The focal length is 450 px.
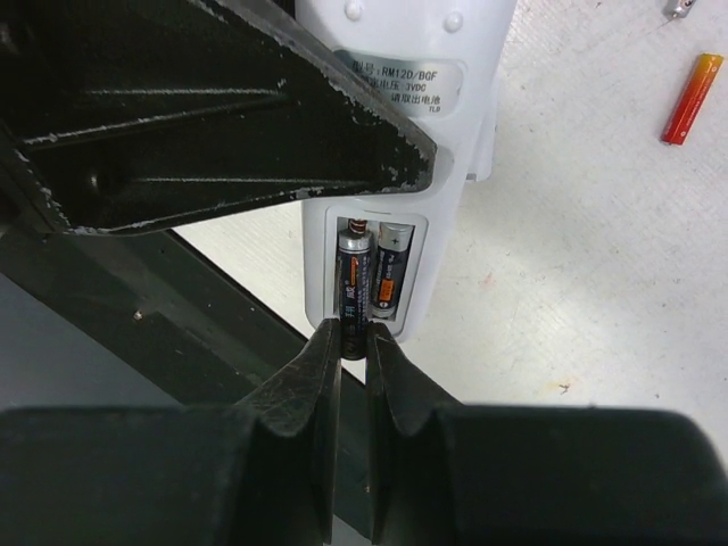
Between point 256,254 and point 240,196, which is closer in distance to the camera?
point 240,196

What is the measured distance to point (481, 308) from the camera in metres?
0.302

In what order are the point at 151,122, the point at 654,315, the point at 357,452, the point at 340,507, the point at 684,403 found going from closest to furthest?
the point at 151,122 → the point at 654,315 → the point at 684,403 → the point at 357,452 → the point at 340,507

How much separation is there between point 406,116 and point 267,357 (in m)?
0.288

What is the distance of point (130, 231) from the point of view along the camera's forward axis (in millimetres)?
97

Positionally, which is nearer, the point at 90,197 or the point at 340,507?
the point at 90,197

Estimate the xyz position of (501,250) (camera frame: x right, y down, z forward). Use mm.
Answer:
(88, -13, 283)

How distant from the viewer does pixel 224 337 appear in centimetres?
34.9

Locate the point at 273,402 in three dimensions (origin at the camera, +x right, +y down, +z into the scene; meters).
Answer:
(-0.015, 0.023, 0.078)

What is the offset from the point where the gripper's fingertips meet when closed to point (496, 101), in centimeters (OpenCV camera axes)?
(7.7, -11.2, 9.5)

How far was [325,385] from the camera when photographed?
0.089 meters

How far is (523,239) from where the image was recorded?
277mm

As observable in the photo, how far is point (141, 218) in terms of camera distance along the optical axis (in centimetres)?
9.7

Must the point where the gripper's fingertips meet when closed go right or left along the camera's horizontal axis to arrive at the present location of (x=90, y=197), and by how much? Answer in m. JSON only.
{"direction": "left", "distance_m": 0.055}

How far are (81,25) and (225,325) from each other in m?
0.287

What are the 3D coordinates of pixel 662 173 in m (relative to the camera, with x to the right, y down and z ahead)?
(0.168, -0.055, 0.247)

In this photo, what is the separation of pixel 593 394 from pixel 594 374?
1.7 centimetres

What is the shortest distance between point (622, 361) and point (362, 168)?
0.925ft

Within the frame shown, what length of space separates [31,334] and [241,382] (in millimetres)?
194

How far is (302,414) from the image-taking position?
7.0 cm

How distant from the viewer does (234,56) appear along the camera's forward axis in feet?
0.262

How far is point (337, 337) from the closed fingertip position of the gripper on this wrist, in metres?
0.025

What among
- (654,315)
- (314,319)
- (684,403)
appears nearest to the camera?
(314,319)

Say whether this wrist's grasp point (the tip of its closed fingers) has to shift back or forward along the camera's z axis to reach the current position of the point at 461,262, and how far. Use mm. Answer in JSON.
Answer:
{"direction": "forward", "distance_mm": 141}

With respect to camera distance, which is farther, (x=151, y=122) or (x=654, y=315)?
(x=654, y=315)

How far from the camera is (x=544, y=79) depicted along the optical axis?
0.238m
